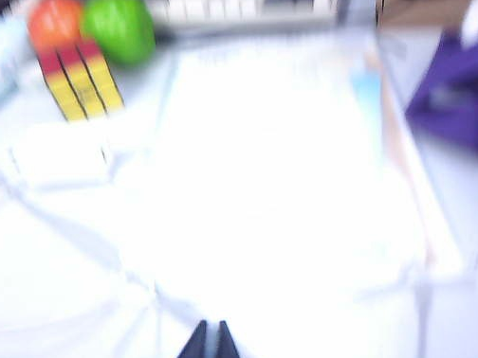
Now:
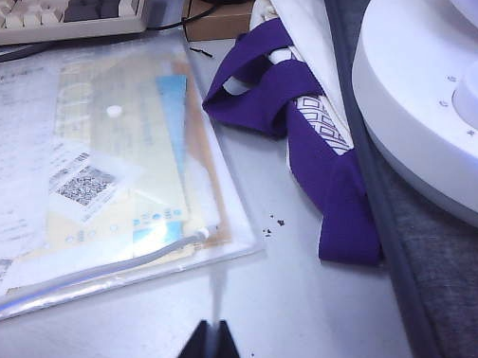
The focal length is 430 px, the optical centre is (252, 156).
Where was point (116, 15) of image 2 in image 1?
[311, 5]
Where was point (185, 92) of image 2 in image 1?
[380, 90]
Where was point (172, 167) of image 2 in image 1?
[372, 171]
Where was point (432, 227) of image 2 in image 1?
out of view
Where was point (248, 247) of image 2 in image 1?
[456, 272]
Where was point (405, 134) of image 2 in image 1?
out of view
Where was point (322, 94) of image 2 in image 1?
out of view
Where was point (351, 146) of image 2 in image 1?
out of view
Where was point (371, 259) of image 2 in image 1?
out of view
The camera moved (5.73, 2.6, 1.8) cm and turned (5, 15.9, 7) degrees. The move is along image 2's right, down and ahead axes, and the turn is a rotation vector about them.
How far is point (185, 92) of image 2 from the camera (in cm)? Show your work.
In image 1: (380, 90)
Lens distortion: small
Without the rotation = (380, 90) rotated by (-5, -15.9, -7) degrees = (250, 123)
Disparity in x = 250 - 185 = 65 px
Pixels from centre = 250 - 252 = -2 px
Depth = (focal length * move right - pixels from centre * move ahead) / disparity = (430 * 5.73 - (-2) * 1.8) / 65 = (2463.9 - (-3.6)) / 65 = 2467.5 / 65 = 38.0 cm
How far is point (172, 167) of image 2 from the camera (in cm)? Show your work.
In image 1: (372, 171)
Lens distortion: small
Without the rotation = (372, 171) rotated by (-5, -15.9, -7) degrees = (253, 201)
Disparity in x = 253 - 172 = 81 px
Pixels from centre = 253 - 252 = 1 px
Depth = (focal length * move right - pixels from centre * move ahead) / disparity = (430 * 5.73 - 1 * 1.8) / 81 = (2463.9 - 1.8) / 81 = 2462.1 / 81 = 30.4 cm
